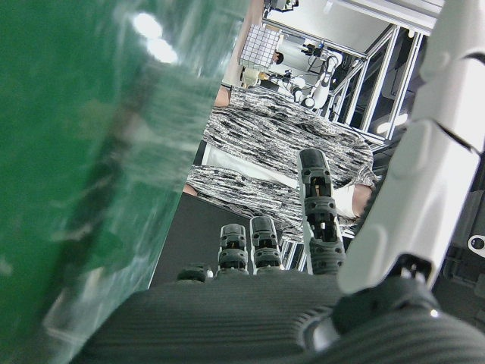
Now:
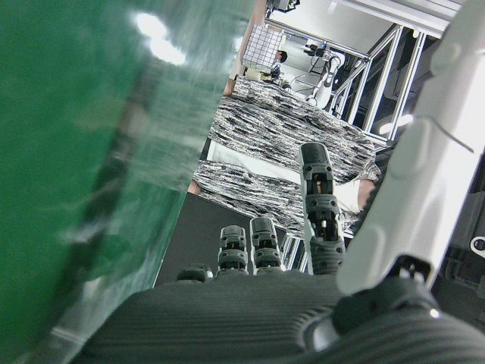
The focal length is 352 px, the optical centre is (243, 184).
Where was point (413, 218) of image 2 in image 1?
moved
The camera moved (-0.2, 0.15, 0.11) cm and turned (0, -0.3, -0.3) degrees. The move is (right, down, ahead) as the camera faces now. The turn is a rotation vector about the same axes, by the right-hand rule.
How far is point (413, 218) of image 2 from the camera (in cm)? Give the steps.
Match in image 1: it moved, so can't triangulate
Estimated depth ≈ 7.5 cm
